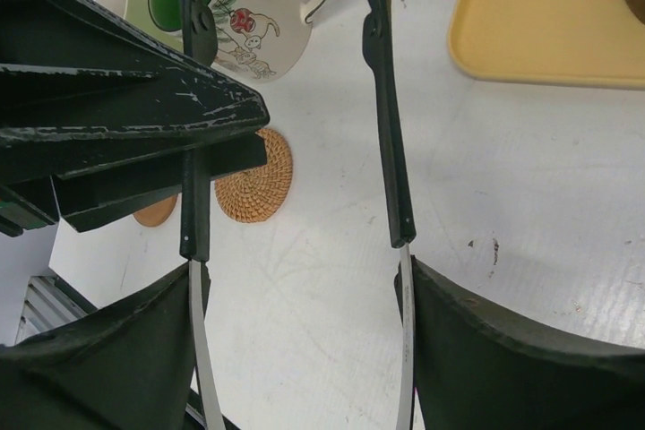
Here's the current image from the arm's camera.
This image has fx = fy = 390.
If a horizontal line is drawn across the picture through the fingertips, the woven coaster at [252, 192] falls above it.
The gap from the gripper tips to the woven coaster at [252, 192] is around 241 mm.
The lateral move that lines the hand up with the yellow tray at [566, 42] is 170 mm right.
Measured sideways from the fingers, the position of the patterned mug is 36 mm left.
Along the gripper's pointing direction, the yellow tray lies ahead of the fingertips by 165 mm.
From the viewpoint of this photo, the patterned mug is 324 mm away.
